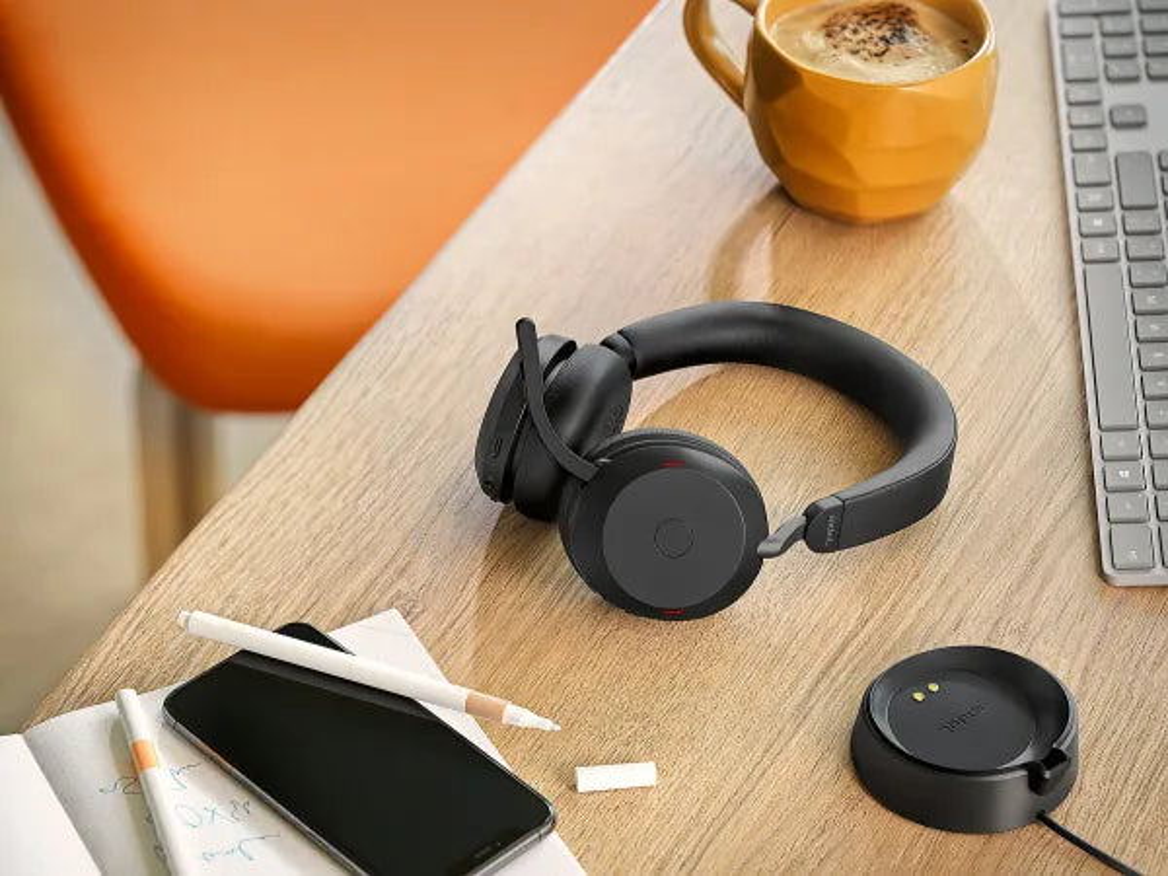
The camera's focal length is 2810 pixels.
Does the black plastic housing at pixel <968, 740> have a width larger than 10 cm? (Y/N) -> N
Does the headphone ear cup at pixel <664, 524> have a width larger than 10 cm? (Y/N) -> N
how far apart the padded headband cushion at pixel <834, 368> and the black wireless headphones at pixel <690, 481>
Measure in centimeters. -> 13.6 cm
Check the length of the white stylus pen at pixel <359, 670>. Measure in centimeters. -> 13.3 cm
